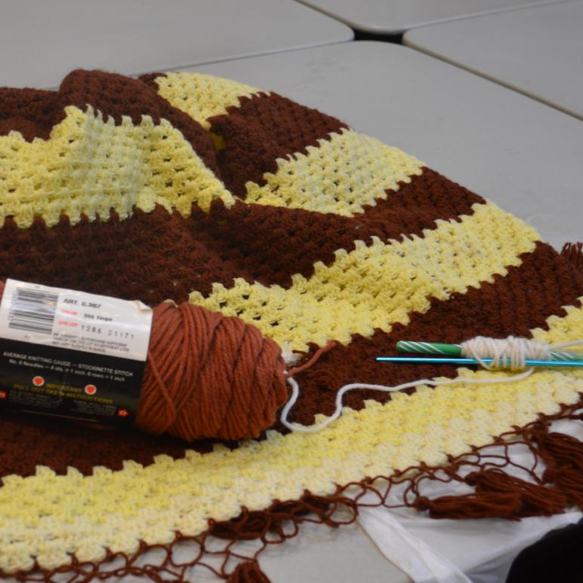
* **sensor-to-white yarn strand distance (centimeters):** 61.9
* **Euclidean the brown yarn tassel at pixel (x=472, y=505)–the teal crochet hook shaft at pixel (x=490, y=361) (centimeters):** 10.1
* **the teal crochet hook shaft at pixel (x=490, y=361) depth estimate (centimeters):** 61.5
* **camera depth of pixel (x=427, y=195) (centimeters):** 73.1
* **lens-to-pixel (x=406, y=434) distance (centimeters):** 57.9
* **pixel (x=111, y=456) camera range (centimeters):** 56.3
* **camera range to the brown yarn tassel at pixel (x=472, y=505) (centimeters):** 54.2
* **pixel (x=427, y=195) ↔ the white yarn strand at pixel (x=472, y=349) distance (centimeters):** 14.5
